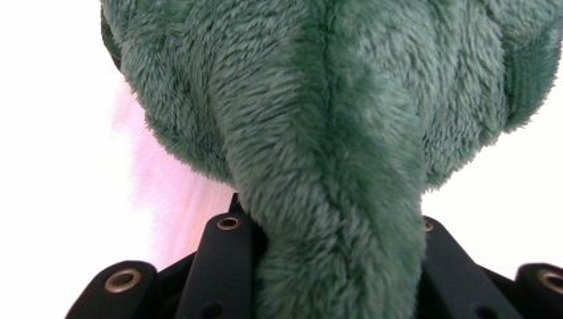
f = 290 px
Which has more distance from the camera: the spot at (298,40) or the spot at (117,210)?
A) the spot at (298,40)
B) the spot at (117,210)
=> B)
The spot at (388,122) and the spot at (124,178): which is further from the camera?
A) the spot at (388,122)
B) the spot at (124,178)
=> B)
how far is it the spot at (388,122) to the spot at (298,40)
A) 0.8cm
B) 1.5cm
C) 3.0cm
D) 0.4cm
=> C)
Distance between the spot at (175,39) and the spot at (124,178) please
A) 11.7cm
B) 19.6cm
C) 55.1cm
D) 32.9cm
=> A)
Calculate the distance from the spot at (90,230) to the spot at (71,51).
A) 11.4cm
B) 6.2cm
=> A)
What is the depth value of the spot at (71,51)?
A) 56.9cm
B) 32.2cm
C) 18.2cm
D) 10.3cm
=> C)
